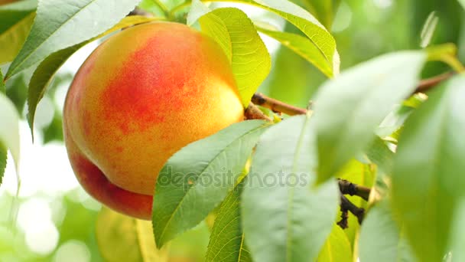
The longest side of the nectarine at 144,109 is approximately 7.4 cm.
